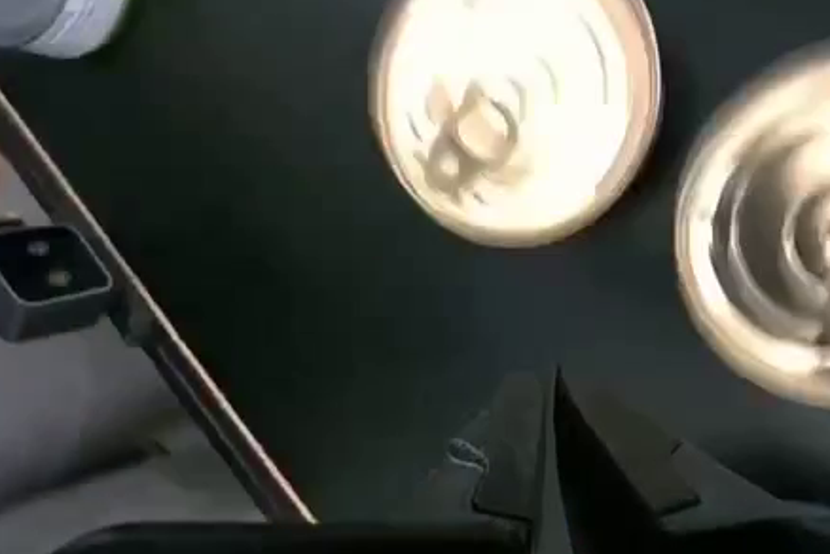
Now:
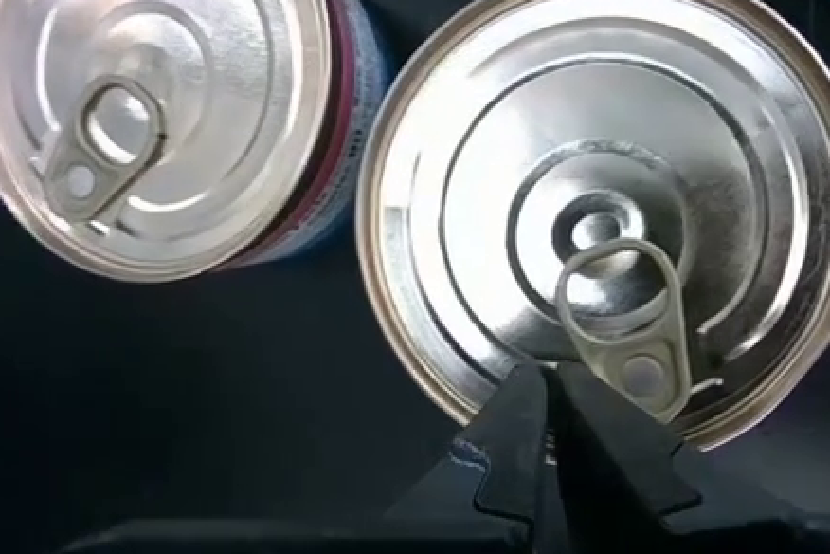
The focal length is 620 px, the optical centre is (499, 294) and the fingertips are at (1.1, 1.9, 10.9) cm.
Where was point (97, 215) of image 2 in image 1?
[459, 186]
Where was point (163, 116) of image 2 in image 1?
[517, 132]
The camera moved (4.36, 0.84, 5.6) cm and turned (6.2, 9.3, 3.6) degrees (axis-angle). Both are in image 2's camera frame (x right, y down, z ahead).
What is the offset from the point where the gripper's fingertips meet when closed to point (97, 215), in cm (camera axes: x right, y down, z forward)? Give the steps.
Same point in image 1: (459, 186)
Lens distortion: small
Without the rotation = (459, 186) rotated by (-6.2, -9.3, -3.6) degrees = (352, 258)
Disparity in x = 352 − 97 = 255 px
Pixels from centre = 352 − 499 = -147 px
Depth = (focal length × move right − pixels from centre × move ahead) ÷ disparity = (620 × 4.36 − (-147) × 5.6) ÷ 255 = (2703.2 − (-823.2)) ÷ 255 = 3526.4 ÷ 255 = 13.8 cm
Right of the camera ≈ -9.1 cm
Down from the camera ≈ -1.8 cm
Offset = (right, down, depth) − fingertips = (-9.1, -1.8, 13.8) − (1.1, 1.9, 10.9) = (-10.2, -3.7, 2.9) cm
Is that point where the fingertips would close? no
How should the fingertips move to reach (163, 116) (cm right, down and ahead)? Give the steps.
Same point in image 1: (517, 132)
Lens distortion: small
Without the rotation = (517, 132) rotated by (-6.2, -9.3, -3.6) degrees = (409, 203)
Disparity in x = 409 − 163 = 246 px
Pixels from centre = 409 − 499 = -90 px
Depth = (focal length × move right − pixels from centre × move ahead) ÷ disparity = (620 × 4.36 − (-90) × 5.6) ÷ 246 = (2703.2 − (-504)) ÷ 246 = 3207.2 ÷ 246 = 13.0 cm
Right of the camera = (x − centre x) × depth ÷ focal length = (163 − 499) × 13.0 ÷ 620 = -7.0 cm
Down from the camera = (y − centre y) × depth ÷ focal length = (116 − 294) × 13.0 ÷ 620 = -3.7 cm
Offset = (right, down, depth) − fingertips = (-7.0, -3.7, 13.0) − (1.1, 1.9, 10.9) = (-8.1, -5.6, 2.1) cm
Is that point where the fingertips would close? no
